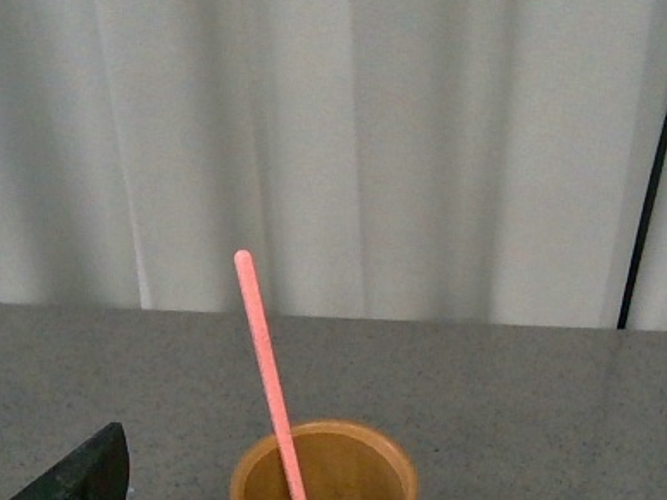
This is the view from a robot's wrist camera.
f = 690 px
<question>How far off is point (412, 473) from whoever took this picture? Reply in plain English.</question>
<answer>From where the picture was taken, point (412, 473) is about 28 cm away.</answer>
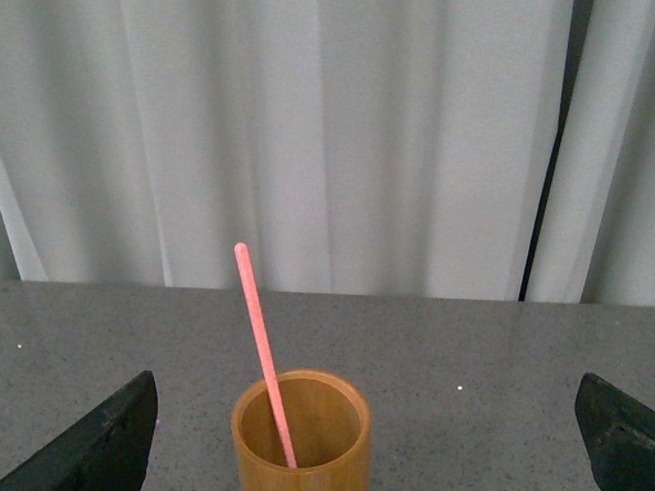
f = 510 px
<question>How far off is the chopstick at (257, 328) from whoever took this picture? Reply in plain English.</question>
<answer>From where the picture was taken, the chopstick at (257, 328) is about 30 cm away.</answer>
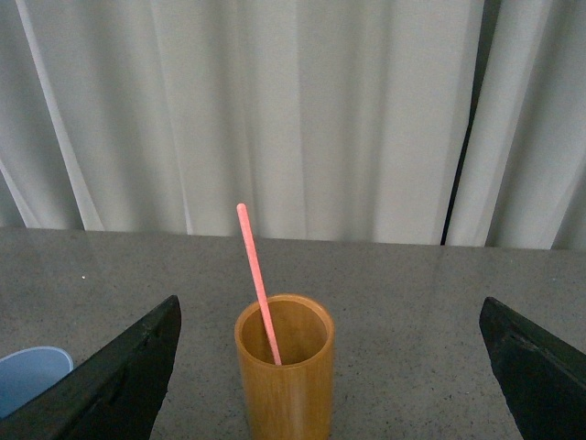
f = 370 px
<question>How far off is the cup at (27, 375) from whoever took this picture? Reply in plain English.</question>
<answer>From where the picture was taken, the cup at (27, 375) is about 30 cm away.</answer>
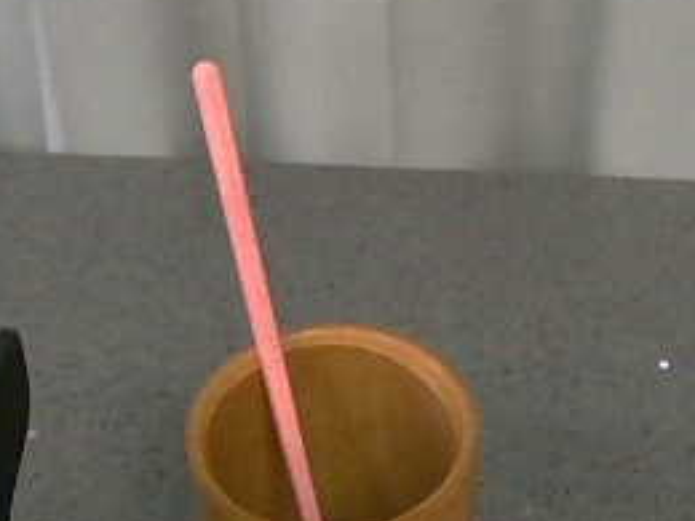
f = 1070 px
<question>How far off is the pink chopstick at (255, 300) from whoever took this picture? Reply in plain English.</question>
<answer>From where the picture was taken, the pink chopstick at (255, 300) is about 31 cm away.</answer>
